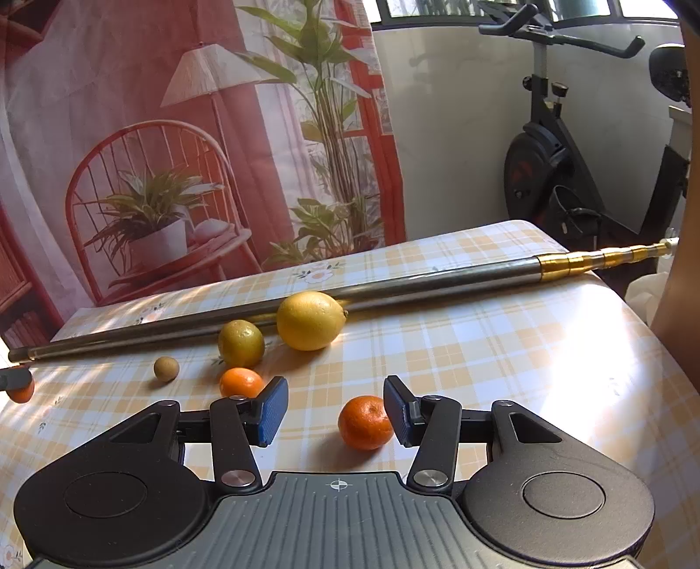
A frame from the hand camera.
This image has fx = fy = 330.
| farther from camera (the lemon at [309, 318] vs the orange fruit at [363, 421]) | The lemon |
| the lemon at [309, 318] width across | 59mm |
